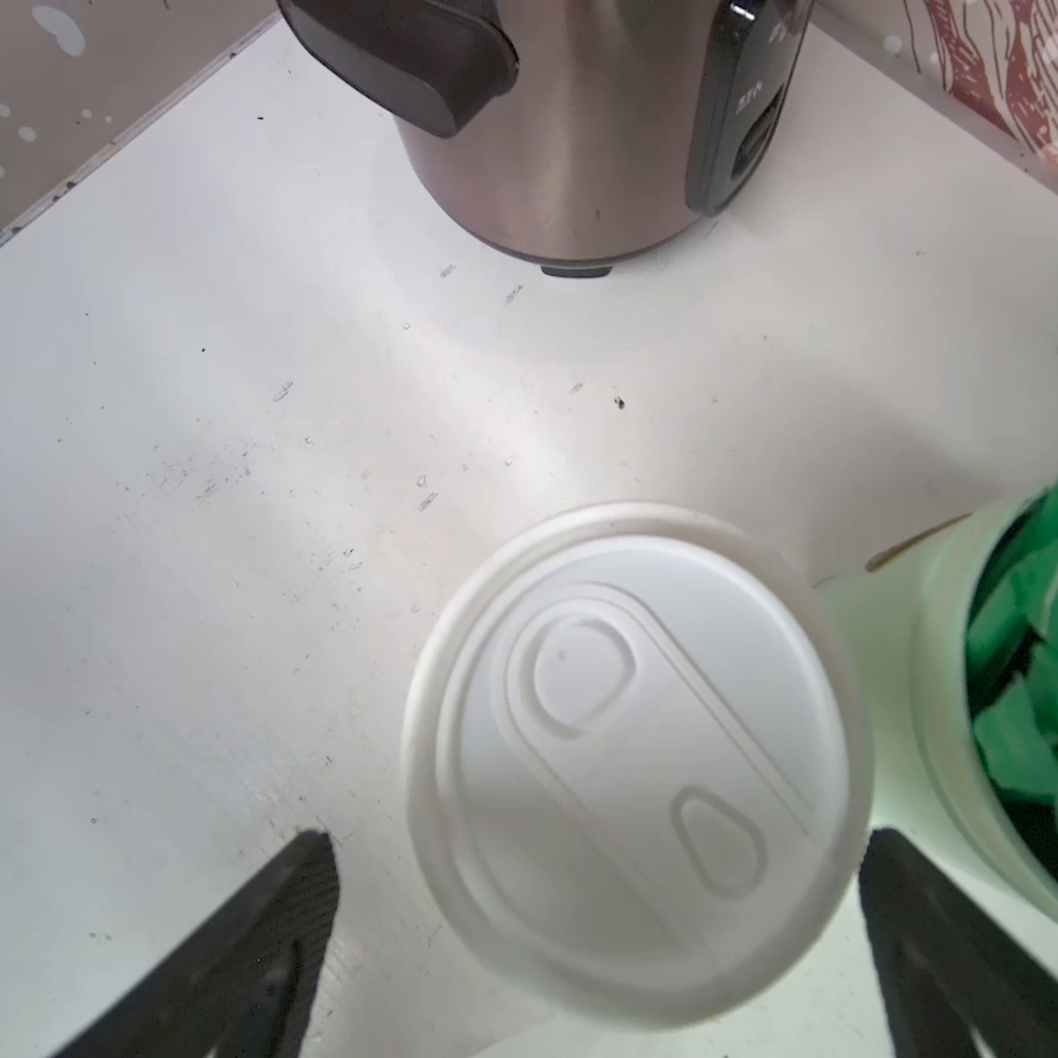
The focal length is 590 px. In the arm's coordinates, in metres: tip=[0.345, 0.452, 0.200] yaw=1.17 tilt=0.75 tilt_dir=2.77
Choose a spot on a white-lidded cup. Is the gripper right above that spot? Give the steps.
White-lidded cup: pixel (641, 736)
Where the gripper would land: (602, 856)
Error right in the image ≈ 0.007 m
Error up in the image ≈ 0.018 m
Image right, in the arm's axes = (cos(yaw), sin(yaw)) = (cos(1.17), sin(1.17)) = (0.390, 0.921)
Image up, in the arm's axes = (-sin(yaw), cos(yaw)) = (-0.921, 0.390)
Move = error right * image right + error up * image up = 0.007 * (0.390, 0.921) + 0.018 * (-0.921, 0.390) = (-0.014, 0.013) m
Goal = tip + move = (0.345, 0.452) + (-0.014, 0.013) = (0.331, 0.465) m
Distance to move = sqrt((-0.014)^2 + 0.013^2) = 0.019 m
Lined up (within 0.02 m)? 0.019 < 0.02, so yes
